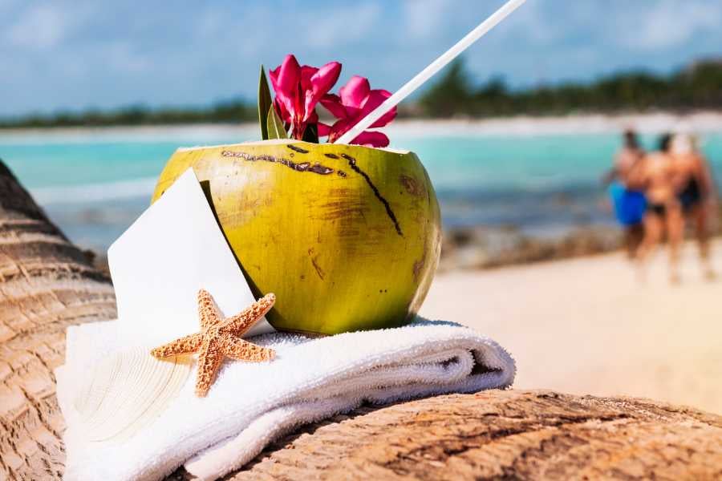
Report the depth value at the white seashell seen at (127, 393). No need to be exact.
68 cm
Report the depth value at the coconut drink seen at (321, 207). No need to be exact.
67 cm
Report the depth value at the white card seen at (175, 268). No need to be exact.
69 cm
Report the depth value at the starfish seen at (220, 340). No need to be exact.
66 cm
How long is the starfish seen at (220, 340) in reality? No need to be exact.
7 cm
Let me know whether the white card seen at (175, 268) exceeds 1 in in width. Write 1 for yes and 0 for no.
1
